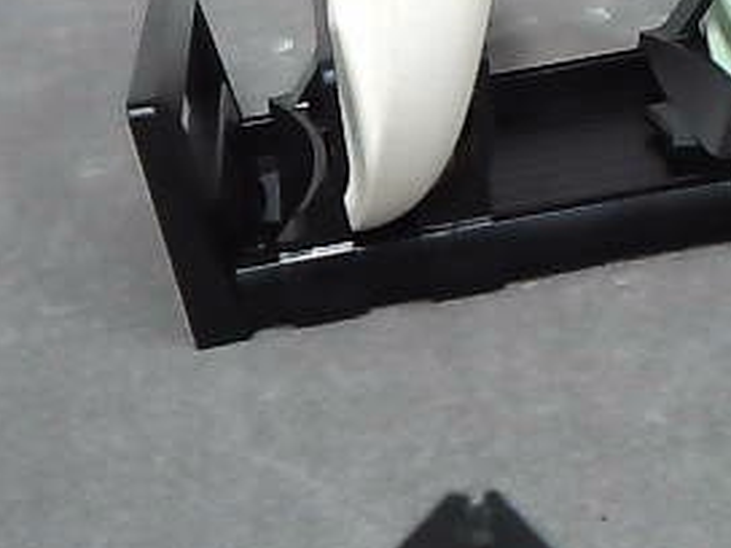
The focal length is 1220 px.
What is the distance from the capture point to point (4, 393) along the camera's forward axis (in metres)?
0.367

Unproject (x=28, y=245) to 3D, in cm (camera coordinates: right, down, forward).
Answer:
(-11.7, -1.0, 44.0)

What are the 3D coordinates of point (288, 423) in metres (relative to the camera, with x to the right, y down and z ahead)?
(-0.021, 0.041, 0.333)

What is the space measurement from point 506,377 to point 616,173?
0.365 ft

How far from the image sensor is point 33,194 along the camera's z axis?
474 mm

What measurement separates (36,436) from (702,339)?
18.7 cm

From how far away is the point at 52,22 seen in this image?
63.3cm

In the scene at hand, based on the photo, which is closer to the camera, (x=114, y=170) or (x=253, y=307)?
(x=253, y=307)

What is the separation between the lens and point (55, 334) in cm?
38.9

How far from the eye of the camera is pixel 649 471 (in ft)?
0.963

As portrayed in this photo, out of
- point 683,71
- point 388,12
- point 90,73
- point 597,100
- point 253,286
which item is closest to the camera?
point 388,12

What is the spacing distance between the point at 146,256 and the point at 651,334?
0.176 meters

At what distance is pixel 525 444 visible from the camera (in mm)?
310

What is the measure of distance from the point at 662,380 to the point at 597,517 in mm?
52

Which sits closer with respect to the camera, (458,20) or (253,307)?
(458,20)

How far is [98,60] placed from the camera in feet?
1.904

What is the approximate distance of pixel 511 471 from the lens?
0.991ft

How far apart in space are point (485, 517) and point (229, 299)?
243 mm

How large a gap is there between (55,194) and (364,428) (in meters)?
0.199

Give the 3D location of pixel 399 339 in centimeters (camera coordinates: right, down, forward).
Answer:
(1.0, 1.9, 35.6)

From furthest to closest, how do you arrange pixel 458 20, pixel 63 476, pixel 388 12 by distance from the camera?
1. pixel 63 476
2. pixel 388 12
3. pixel 458 20

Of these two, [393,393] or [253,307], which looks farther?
[253,307]

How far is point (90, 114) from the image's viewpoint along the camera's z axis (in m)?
0.530
